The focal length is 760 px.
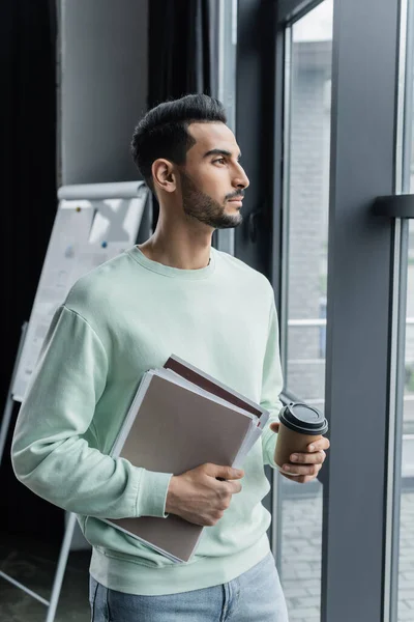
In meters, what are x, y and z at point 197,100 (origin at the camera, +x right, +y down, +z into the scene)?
(-0.02, -0.38, 1.37)

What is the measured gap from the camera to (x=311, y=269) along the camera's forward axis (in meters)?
2.27

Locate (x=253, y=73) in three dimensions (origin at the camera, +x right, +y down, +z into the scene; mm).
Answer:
(148, -761, 2443)

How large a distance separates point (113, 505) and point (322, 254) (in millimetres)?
1189

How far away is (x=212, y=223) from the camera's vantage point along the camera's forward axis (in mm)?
1335

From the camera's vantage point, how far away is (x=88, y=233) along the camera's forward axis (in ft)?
10.1

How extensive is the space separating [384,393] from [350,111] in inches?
24.2

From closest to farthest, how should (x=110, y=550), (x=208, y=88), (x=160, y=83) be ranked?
1. (x=110, y=550)
2. (x=208, y=88)
3. (x=160, y=83)

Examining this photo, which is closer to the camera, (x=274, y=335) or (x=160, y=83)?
(x=274, y=335)

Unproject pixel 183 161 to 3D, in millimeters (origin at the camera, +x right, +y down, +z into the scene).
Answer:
(-41, -262, 1334)

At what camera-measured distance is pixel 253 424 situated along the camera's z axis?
3.96 feet

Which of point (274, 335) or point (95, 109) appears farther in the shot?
point (95, 109)

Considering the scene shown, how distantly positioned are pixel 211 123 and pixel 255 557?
2.55 feet

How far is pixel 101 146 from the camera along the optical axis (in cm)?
359

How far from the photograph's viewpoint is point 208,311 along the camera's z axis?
4.38 feet

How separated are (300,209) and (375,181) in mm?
689

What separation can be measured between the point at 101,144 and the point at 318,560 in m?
2.19

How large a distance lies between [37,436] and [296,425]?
1.35ft

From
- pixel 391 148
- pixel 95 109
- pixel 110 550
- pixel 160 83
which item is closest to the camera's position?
pixel 110 550

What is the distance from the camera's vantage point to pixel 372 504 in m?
1.71

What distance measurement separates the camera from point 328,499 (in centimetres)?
168

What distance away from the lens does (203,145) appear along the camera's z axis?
4.36 ft

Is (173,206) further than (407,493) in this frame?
No
